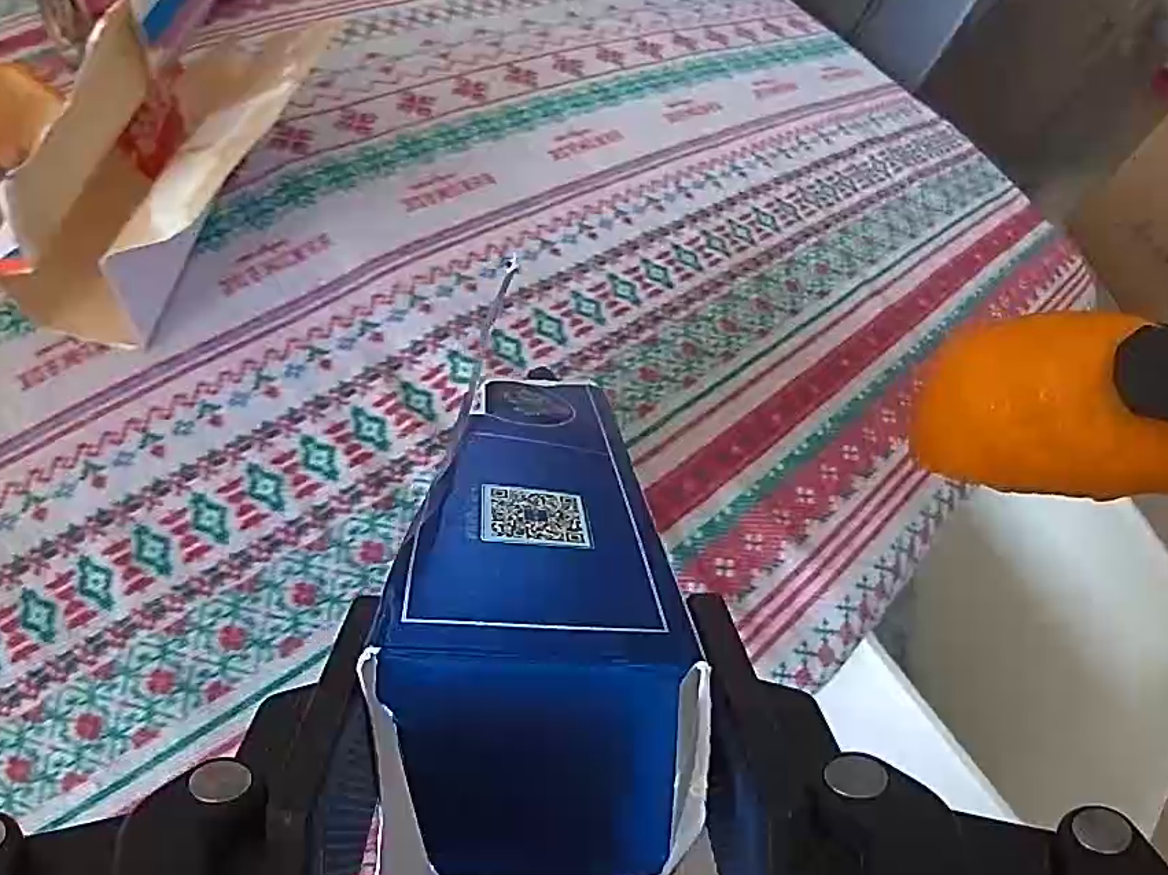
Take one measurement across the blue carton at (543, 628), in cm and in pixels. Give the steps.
Actual size ≈ 3.9 cm
Opposite edges: (375, 631), (692, 627)
Size in the image = √((692 − 375)² + (631 − 627)²) = 317 px
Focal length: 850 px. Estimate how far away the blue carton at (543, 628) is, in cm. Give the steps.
Distance from the camera = focal length × actual size ÷ size in the image = 850 × 3.9 ÷ 317 = 10.5 cm
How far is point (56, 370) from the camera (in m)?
0.214
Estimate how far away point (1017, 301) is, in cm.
36.7
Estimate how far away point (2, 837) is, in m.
0.063
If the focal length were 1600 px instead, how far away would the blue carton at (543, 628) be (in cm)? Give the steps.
Distance from the camera = focal length × actual size ÷ size in the image = 1600 × 3.9 ÷ 317 = 19.7 cm
